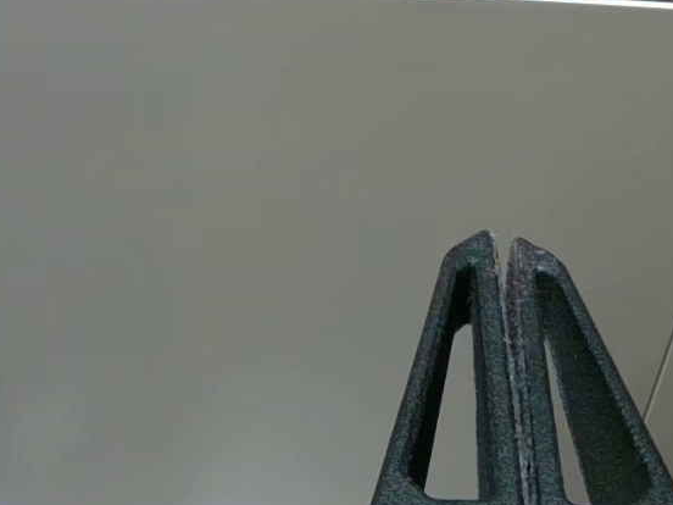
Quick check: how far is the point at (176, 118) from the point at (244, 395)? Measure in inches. About 8.9 in apart.
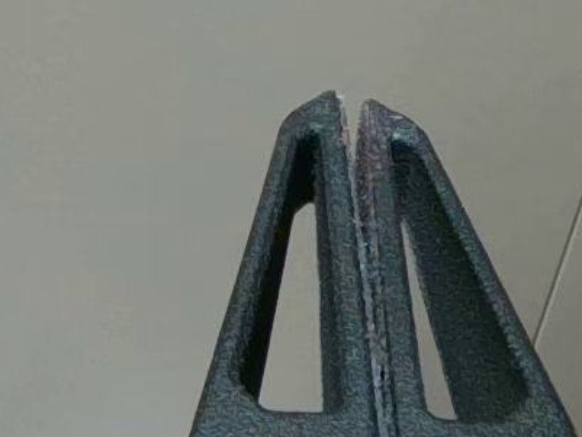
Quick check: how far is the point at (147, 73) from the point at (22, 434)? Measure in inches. About 13.7 in apart.
